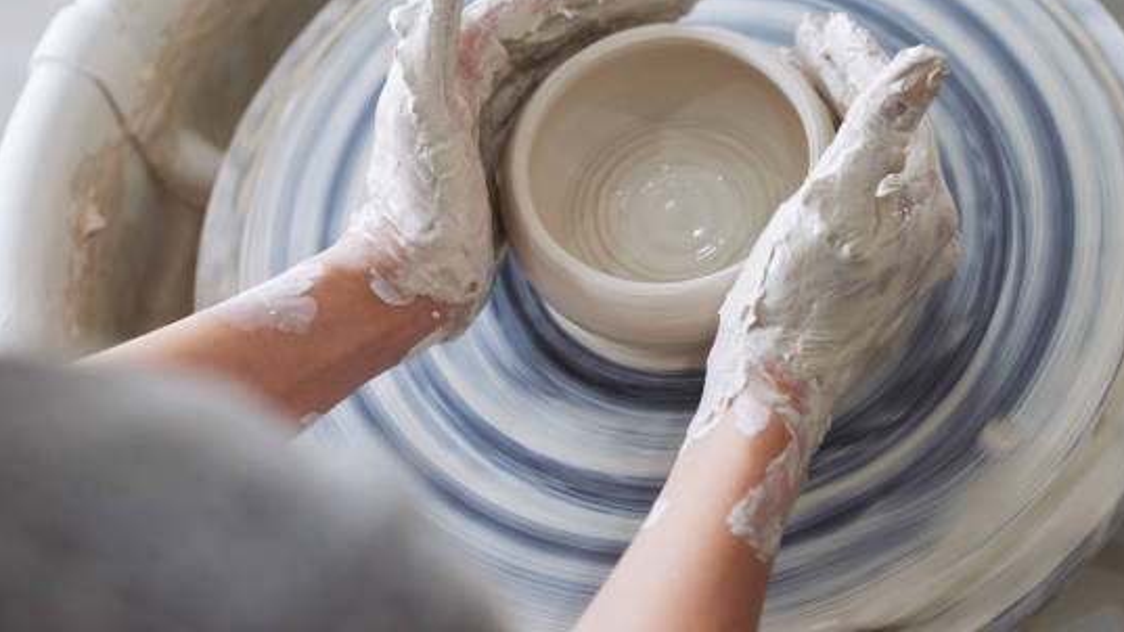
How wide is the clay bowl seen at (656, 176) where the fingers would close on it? 11.0 centimeters, roughly.
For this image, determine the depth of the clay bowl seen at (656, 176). About 58.3 centimeters from the camera.
